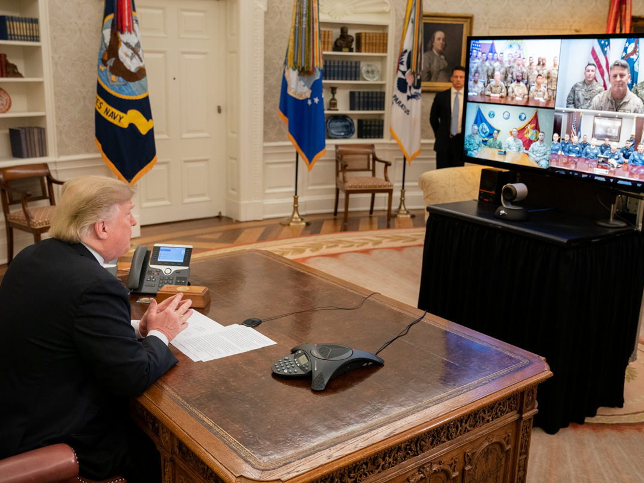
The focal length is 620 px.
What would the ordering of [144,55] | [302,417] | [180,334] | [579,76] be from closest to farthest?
1. [302,417]
2. [180,334]
3. [579,76]
4. [144,55]

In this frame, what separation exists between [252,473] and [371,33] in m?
6.68

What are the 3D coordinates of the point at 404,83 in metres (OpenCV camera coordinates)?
(0.95, -1.82, 7.10)

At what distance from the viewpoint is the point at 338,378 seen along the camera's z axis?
6.02 feet

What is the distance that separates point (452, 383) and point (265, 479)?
0.70 meters

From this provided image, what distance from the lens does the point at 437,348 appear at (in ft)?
6.77

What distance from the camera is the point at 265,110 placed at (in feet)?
23.0

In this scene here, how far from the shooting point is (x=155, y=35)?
6.42m

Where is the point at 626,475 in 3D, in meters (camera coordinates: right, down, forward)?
(1.31, 1.01, 2.67)

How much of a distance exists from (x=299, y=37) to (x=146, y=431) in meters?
5.30

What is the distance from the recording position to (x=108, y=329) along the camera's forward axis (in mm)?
1674

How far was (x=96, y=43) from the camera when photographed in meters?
5.74

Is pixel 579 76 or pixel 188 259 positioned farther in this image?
pixel 579 76

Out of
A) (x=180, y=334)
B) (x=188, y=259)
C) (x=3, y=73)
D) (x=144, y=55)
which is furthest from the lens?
(x=144, y=55)

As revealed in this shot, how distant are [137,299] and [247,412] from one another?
1021mm

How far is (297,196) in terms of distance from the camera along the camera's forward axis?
7001 millimetres

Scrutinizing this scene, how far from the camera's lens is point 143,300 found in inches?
95.6

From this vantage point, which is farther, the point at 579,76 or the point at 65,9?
the point at 65,9

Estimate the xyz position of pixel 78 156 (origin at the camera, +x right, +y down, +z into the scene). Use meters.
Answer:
(-2.30, -0.80, 5.77)

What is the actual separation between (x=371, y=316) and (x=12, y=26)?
4.48 meters

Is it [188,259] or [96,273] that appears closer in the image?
[96,273]

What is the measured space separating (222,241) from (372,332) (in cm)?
424

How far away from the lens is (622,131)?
313 cm
